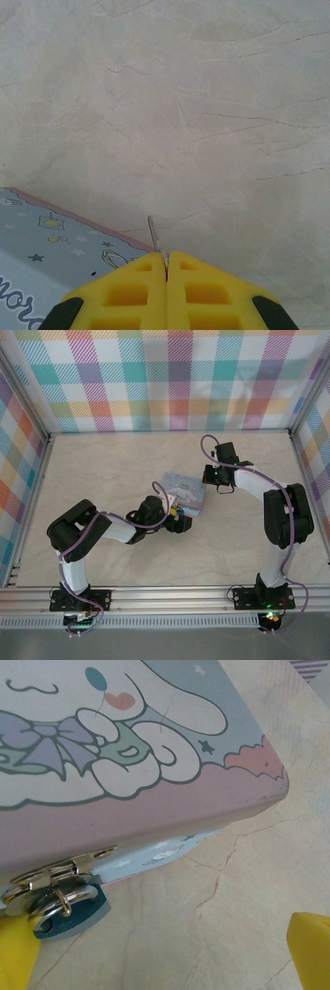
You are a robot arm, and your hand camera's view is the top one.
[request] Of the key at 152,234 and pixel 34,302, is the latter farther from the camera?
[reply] no
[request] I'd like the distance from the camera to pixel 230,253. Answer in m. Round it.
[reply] 0.15 m
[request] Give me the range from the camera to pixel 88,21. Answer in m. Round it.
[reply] 0.19 m
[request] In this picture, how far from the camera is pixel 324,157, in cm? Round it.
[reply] 14 cm
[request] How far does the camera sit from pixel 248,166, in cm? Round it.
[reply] 15 cm
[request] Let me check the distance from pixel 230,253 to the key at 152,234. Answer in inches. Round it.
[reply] 2 in
